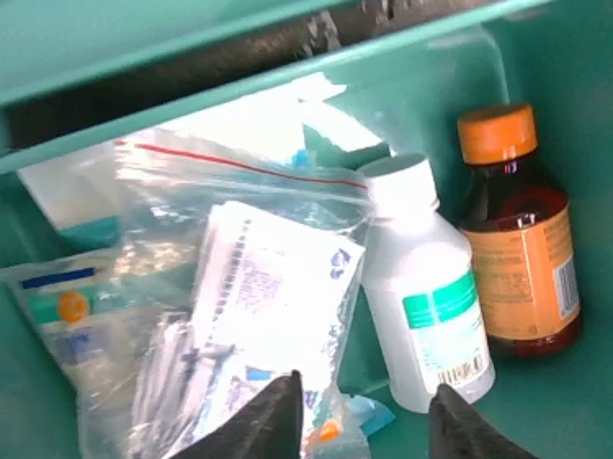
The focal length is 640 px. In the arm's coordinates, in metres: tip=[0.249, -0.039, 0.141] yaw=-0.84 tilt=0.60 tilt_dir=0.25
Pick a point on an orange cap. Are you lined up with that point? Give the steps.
Orange cap: pixel (497, 134)
Spot straight below the gripper: (299, 297)
Gap right in the picture: about 0.079 m
Gap up in the picture: about 0.050 m
Picture right, in the arm's axes = (cos(yaw), sin(yaw)) = (cos(-0.84), sin(-0.84)) = (0.667, -0.745)
Picture up, in the arm's axes = (-sin(yaw), cos(yaw)) = (0.745, 0.667)
Move = gap right * picture right + gap up * picture up = 0.079 * (0.667, -0.745) + 0.050 * (0.745, 0.667) = (0.090, -0.026) m
Target = tip + move = (0.249, -0.039) + (0.090, -0.026) = (0.339, -0.065) m
Length of the move = sqrt(0.090^2 + (-0.026)^2) = 0.094 m
Lined up (within 0.02 m)? 0.094 >= 0.02, so no
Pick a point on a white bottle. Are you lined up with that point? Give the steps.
White bottle: pixel (420, 291)
Spot straight below the gripper: (299, 297)
Gap right in the picture: about 0.048 m
Gap up in the picture: about -0.005 m
Picture right, in the arm's axes = (cos(yaw), sin(yaw)) = (cos(-0.84), sin(-0.84)) = (0.667, -0.745)
Picture up, in the arm's axes = (-sin(yaw), cos(yaw)) = (0.745, 0.667)
Move = gap right * picture right + gap up * picture up = 0.048 * (0.667, -0.745) + (-0.005) * (0.745, 0.667) = (0.028, -0.039) m
Target = tip + move = (0.249, -0.039) + (0.028, -0.039) = (0.277, -0.078) m
Length of the move = sqrt(0.028^2 + (-0.039)^2) = 0.048 m
Lined up (within 0.02 m)? 0.048 >= 0.02, so no
